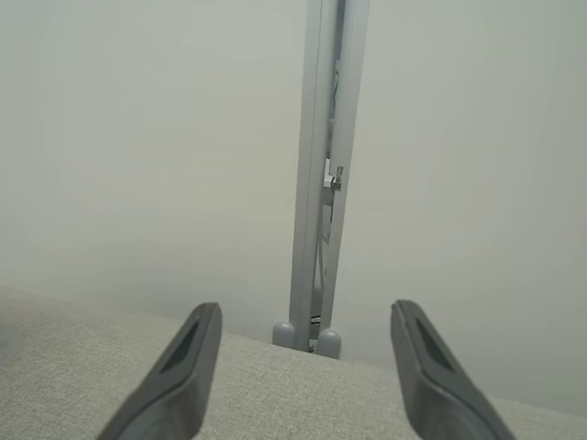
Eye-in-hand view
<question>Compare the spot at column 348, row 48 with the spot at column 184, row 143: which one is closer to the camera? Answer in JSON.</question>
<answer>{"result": "spot at column 348, row 48"}</answer>
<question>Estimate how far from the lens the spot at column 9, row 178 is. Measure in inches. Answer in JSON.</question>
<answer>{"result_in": 31.4}</answer>
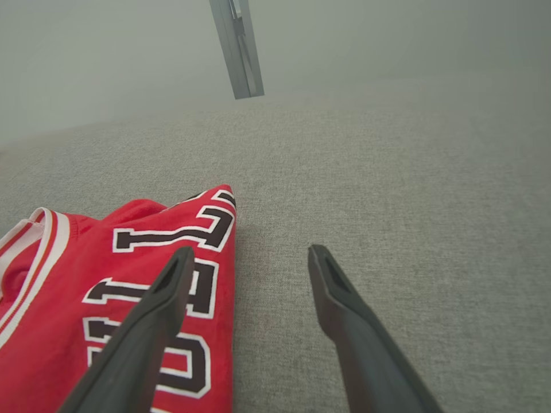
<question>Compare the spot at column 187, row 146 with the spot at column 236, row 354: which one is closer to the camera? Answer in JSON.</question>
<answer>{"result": "spot at column 236, row 354"}</answer>
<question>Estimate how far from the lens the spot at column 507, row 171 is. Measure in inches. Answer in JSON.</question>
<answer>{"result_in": 7.7}</answer>
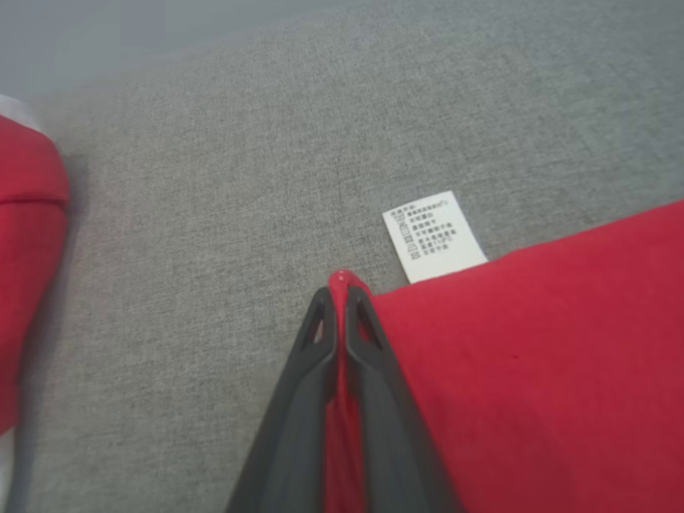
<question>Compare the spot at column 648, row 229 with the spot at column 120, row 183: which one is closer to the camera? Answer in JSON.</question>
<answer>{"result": "spot at column 648, row 229"}</answer>
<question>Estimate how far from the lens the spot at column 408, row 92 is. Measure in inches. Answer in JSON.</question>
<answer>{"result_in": 6.1}</answer>
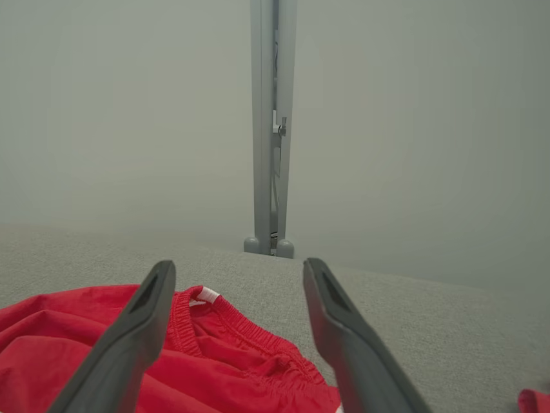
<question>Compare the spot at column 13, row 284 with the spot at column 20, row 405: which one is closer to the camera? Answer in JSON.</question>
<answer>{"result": "spot at column 20, row 405"}</answer>
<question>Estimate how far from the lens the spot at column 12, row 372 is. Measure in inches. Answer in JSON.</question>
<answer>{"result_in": 5.6}</answer>
